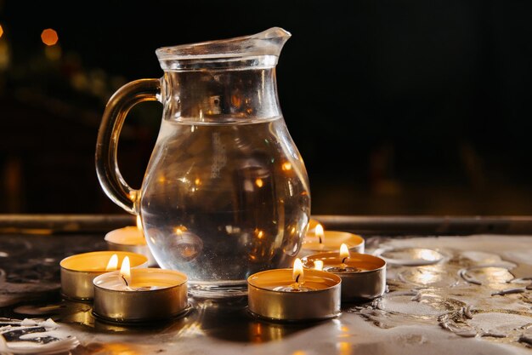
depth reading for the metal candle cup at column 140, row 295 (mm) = 501
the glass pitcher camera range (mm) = 533
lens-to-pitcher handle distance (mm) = 567
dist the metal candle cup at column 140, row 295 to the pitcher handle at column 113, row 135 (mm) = 97
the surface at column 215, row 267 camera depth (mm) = 536
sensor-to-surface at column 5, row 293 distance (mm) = 553
